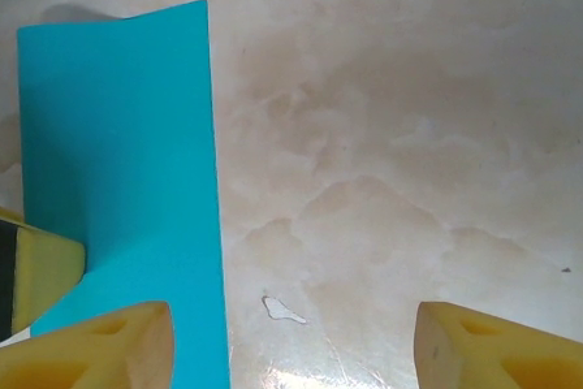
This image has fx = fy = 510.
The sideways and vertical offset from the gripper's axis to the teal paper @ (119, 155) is 7.0 cm left and 2.5 cm down.
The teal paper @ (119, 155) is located 13.6 cm from the end effector's fingertips.
